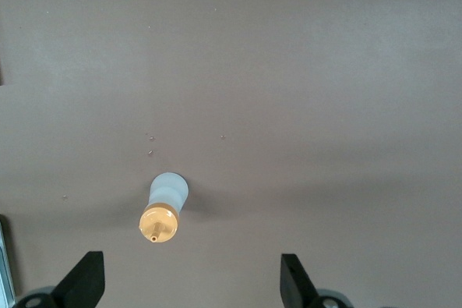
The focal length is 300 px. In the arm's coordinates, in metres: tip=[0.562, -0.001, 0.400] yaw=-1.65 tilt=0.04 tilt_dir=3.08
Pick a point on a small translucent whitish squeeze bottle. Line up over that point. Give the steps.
Small translucent whitish squeeze bottle: pixel (168, 196)
Going straight down, the gripper lands at: (206, 149)
Error right in the picture ≈ -0.058 m
Error up in the picture ≈ -0.057 m
Picture right, in the arm's axes = (cos(yaw), sin(yaw)) = (cos(-1.65), sin(-1.65)) = (-0.079, -0.997)
Picture up, in the arm's axes = (-sin(yaw), cos(yaw)) = (0.997, -0.079)
Move = error right × picture right + error up × picture up = -0.058 × (-0.079, -0.997) + (-0.057) × (0.997, -0.079) = (-0.052, 0.062) m
New position = tip + move = (0.562, -0.001) + (-0.052, 0.062) = (0.510, 0.061) m
Length of the move = √((-0.052)² + 0.062²) = 0.081 m
Already lined up (within 0.02 m)? 0.081 ≥ 0.02, so no
